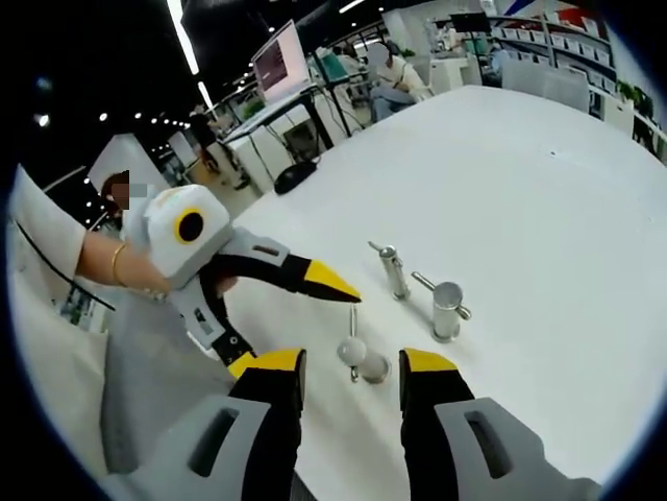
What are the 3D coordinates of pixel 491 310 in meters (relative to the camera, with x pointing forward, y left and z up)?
(0.159, -0.128, -0.049)

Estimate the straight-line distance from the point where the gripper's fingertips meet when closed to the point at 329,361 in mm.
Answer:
75

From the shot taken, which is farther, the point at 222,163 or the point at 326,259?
the point at 222,163

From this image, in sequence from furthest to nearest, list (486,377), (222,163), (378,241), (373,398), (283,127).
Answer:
1. (222,163)
2. (283,127)
3. (378,241)
4. (373,398)
5. (486,377)

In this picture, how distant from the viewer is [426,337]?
170mm

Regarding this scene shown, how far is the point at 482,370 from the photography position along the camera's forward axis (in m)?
0.13

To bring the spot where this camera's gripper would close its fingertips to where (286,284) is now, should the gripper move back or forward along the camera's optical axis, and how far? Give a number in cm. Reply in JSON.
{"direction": "forward", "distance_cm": 4.0}

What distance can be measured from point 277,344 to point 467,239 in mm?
236

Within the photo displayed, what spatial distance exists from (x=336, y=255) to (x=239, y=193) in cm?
336.1

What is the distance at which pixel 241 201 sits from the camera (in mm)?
2752

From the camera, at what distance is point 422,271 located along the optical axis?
21.3 centimetres

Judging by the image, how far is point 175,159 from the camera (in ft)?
12.50

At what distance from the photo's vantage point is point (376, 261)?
0.801 ft

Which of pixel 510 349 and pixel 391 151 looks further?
pixel 391 151

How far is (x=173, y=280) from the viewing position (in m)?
0.13

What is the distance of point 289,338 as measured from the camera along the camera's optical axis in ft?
0.72

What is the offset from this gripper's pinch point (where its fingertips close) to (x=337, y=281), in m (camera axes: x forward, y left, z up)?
(0.044, 0.010, 0.041)

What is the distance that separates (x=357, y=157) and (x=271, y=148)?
1.65 m

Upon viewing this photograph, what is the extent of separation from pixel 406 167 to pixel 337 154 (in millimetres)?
210

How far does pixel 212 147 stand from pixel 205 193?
142.66 inches

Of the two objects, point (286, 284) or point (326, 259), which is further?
point (326, 259)

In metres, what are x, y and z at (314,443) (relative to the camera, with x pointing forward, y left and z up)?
(0.137, 0.027, -0.162)

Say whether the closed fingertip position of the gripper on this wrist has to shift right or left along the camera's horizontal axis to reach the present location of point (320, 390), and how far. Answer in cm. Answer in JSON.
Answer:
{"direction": "left", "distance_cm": 2.6}

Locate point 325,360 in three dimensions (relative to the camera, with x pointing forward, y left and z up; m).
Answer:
(0.189, 0.018, -0.099)

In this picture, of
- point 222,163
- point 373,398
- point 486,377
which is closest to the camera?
point 486,377

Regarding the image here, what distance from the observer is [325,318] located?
0.22 metres

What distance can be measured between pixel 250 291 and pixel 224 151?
11.570 ft
